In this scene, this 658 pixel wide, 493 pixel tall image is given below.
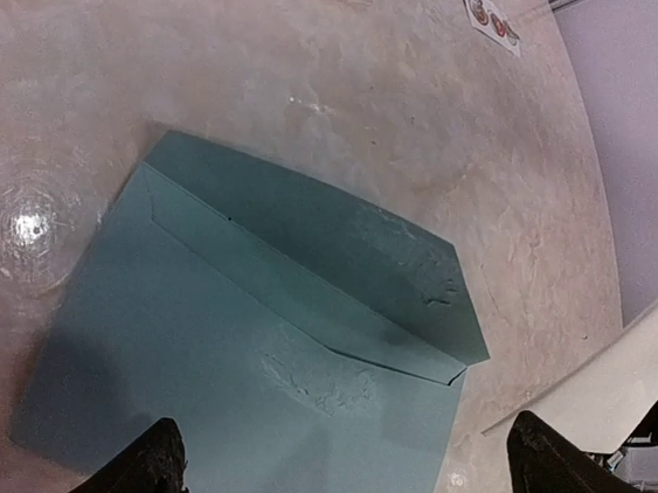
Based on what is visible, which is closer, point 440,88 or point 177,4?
point 177,4

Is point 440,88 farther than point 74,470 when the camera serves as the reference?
Yes

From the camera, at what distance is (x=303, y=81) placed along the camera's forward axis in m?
0.200

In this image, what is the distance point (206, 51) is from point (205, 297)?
108mm

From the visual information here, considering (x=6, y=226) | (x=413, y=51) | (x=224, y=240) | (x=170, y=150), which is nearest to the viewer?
(x=6, y=226)

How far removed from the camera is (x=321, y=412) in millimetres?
178

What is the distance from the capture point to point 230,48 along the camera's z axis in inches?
6.88

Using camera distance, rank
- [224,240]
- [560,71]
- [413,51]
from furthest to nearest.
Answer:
[560,71]
[413,51]
[224,240]

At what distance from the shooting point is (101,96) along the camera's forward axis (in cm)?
13.5

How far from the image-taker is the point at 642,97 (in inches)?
22.89

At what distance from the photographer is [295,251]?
0.176 m

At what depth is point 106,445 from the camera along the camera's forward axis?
11.9 cm

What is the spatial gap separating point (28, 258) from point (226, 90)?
0.355ft

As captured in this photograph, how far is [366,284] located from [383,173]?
0.072m

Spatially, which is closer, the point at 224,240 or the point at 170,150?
the point at 170,150

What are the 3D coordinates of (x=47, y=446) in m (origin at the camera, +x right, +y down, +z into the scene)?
(-0.095, 0.068, 0.105)

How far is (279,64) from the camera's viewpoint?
7.55 inches

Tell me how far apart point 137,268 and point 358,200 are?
8.4cm

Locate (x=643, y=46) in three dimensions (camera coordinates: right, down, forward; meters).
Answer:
(0.600, -0.381, 0.561)

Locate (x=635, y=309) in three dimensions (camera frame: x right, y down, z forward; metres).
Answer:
(0.566, 0.120, 0.614)

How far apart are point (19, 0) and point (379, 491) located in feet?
0.930

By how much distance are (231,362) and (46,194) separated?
9.4 cm

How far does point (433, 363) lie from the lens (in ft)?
0.751
